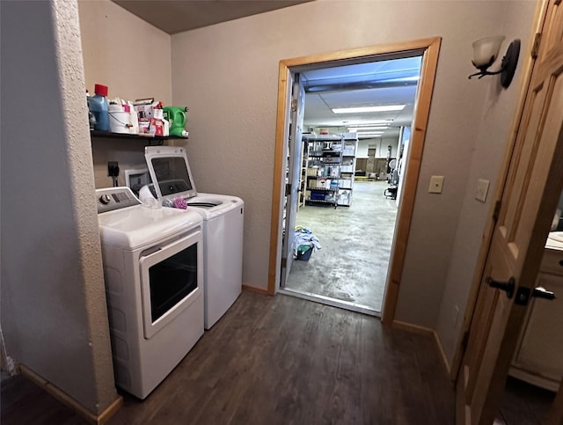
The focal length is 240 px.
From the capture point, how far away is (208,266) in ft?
5.49

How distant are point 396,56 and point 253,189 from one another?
1.42 metres

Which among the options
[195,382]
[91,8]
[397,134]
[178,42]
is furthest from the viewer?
[397,134]

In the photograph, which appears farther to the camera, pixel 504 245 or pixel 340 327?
pixel 340 327

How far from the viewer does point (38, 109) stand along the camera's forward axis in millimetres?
913

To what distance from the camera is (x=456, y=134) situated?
5.09 ft

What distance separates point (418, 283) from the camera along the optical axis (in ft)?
5.96

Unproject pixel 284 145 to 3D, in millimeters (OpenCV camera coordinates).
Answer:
(26, -554, 2020)

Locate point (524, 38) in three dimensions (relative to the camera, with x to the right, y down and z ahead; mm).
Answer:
(1120, -802, 1123)

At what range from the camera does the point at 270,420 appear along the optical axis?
47.8 inches

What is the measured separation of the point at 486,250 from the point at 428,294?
2.37 ft

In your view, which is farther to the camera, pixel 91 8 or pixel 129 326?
pixel 91 8

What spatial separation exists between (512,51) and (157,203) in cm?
210

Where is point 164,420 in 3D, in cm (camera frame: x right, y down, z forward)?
(-57, 102, 119)

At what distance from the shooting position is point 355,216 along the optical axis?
570 cm

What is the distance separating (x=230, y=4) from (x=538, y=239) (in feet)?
7.21

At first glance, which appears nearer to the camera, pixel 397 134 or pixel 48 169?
pixel 48 169

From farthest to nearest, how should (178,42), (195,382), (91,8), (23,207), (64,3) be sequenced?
(178,42) → (91,8) → (195,382) → (23,207) → (64,3)

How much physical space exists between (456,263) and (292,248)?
5.06ft

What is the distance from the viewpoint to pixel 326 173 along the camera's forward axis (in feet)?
21.7

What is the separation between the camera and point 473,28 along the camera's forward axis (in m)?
1.43

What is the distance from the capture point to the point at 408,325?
6.24 feet

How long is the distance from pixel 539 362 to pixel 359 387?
0.98m
